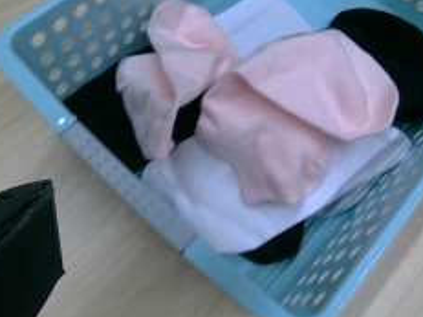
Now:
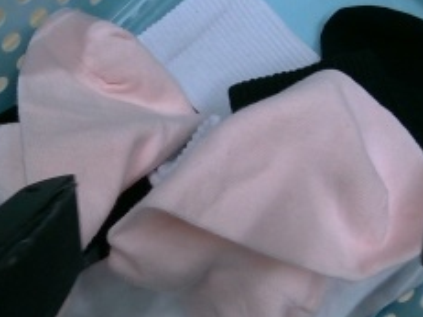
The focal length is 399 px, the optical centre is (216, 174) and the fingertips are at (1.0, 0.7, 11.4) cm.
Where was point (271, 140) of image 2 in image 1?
[297, 55]
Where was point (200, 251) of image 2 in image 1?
[254, 116]
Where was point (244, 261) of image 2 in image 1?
[279, 126]
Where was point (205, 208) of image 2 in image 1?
[260, 80]
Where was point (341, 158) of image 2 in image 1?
[337, 72]
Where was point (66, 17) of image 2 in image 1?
[173, 0]
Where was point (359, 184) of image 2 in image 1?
[348, 87]
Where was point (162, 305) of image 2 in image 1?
[223, 171]
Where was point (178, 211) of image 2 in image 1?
[246, 76]
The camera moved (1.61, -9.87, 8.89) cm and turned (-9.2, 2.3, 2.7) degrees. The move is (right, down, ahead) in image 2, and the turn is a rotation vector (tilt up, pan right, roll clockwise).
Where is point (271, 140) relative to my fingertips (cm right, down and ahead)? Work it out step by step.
Match in image 1: (297, 55)
Lens distortion: small
Corrected for the turn = (297, 55) rotated by (9.2, -2.3, -2.7) degrees = (278, -21)
Parallax in y = -21 - 140 = -161 px
Pixels from centre = -21 - 174 = -195 px
Depth = (focal length · move down - pixels from centre · move ahead) / parallax = (399 · (-9.87) - (-195) · 8.89) / (-161) = (-3938.13 - (-1733.55)) / (-161) = -2204.58 / (-161) = 13.7 cm
Right of the camera = (x - centre x) · depth / focal length = (271 - 216) · 13.7 / 399 = 1.9 cm
Down from the camera = (y - centre y) · depth / focal length = (140 - 174) · 13.7 / 399 = -1.2 cm
Offset = (right, down, depth) - fingertips = (1.9, -1.2, 13.7) - (1.0, 0.7, 11.4) = (0.9, -1.9, 2.3) cm
Between the fingers? no
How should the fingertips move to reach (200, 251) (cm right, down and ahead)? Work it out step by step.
Match in image 1: (254, 116)
Lens distortion: small
Corrected for the turn = (254, 116) rotated by (9.2, -2.3, -2.7) degrees = (235, 47)
Parallax in y = 47 - 251 = -204 px
Pixels from centre = 47 - 174 = -127 px
Depth = (focal length · move down - pixels from centre · move ahead) / parallax = (399 · (-9.87) - (-127) · 8.89) / (-204) = (-3938.13 - (-1129.03)) / (-204) = -2809.1 / (-204) = 13.8 cm
Right of the camera = (x - centre x) · depth / focal length = (200 - 216) · 13.8 / 399 = -0.6 cm
Down from the camera = (y - centre y) · depth / focal length = (251 - 174) · 13.8 / 399 = 2.7 cm
Offset = (right, down, depth) - fingertips = (-0.6, 2.7, 13.8) - (1.0, 0.7, 11.4) = (-1.6, 2.0, 2.4) cm
Between the fingers? no
